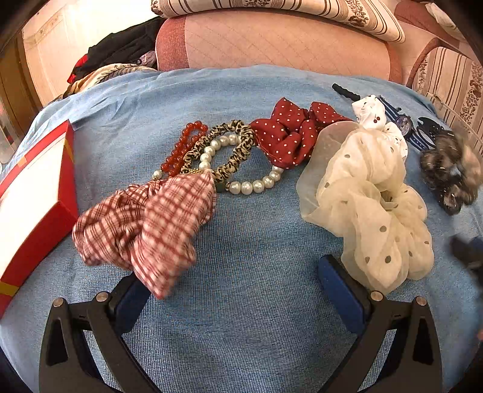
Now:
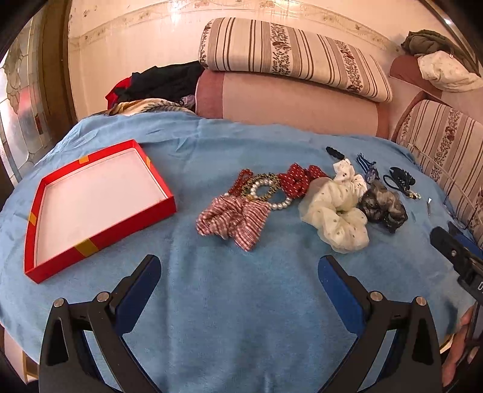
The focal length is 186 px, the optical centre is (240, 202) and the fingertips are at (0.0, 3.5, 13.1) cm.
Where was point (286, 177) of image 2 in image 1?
[268, 126]
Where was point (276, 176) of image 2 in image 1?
[248, 125]
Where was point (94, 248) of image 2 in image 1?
[13, 287]
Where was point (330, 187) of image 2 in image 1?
[361, 143]
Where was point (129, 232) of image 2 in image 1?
[35, 261]
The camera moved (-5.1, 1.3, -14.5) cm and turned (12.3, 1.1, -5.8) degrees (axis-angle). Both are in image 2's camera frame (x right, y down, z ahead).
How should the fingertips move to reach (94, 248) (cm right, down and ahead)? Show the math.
Match in image 1: (13, 287)
Lens distortion: too large to triangulate
Depth by eye ≈ 17.6 cm
Right of the camera ≈ -18.4 cm
Down from the camera ≈ 5.8 cm
Offset = (right, down, depth) - fingertips = (-18.4, 5.8, 17.6) - (0.0, 3.5, 13.1) = (-18.4, 2.3, 4.5) cm
Is that point where the fingertips would close? no
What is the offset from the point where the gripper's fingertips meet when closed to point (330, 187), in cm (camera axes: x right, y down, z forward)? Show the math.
Match in image 1: (361, 143)
Lens distortion: too large to triangulate
Depth by eye ≈ 25.5 cm
Right of the camera ≈ 13.5 cm
Down from the camera ≈ -2.2 cm
Offset = (right, down, depth) - fingertips = (13.5, -2.2, 25.5) - (0.0, 3.5, 13.1) = (13.5, -5.7, 12.4) cm
Is that point where the fingertips would close? no
